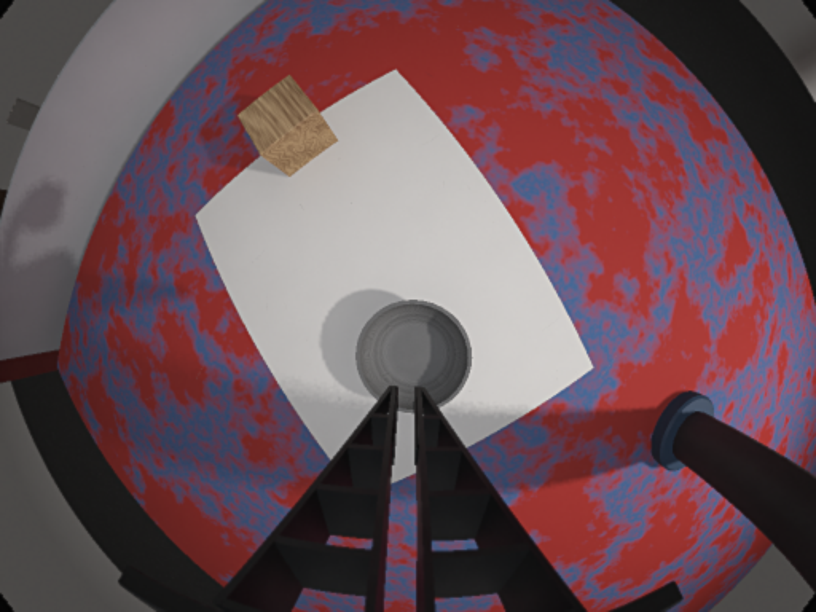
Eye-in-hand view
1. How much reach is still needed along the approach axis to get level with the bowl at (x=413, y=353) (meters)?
About 0.120m along the axis.
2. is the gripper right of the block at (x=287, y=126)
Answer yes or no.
yes
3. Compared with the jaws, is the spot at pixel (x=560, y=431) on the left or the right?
For the spot at pixel (x=560, y=431), it's right.
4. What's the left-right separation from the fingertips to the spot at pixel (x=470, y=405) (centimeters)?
It comes to 5.3cm to the right.
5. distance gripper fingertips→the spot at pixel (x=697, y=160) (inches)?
It's 15.7in.
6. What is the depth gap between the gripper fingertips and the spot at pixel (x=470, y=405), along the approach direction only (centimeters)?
That'd be 10.8cm.
